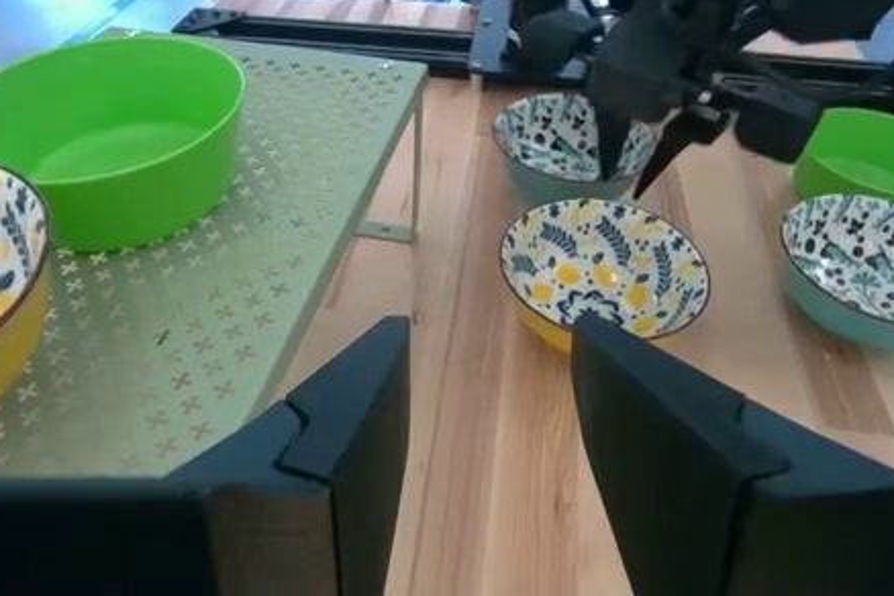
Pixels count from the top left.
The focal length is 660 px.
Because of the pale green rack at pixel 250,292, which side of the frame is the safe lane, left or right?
right
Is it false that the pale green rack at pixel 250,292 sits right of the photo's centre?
yes
